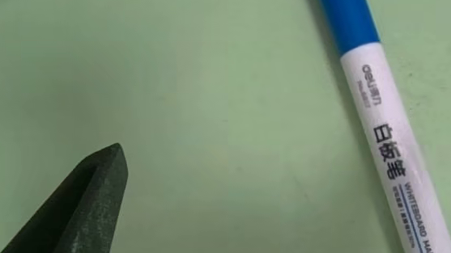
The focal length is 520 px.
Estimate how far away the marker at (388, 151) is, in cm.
17.0
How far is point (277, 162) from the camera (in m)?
0.190
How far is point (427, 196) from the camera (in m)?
0.171
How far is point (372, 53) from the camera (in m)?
0.177
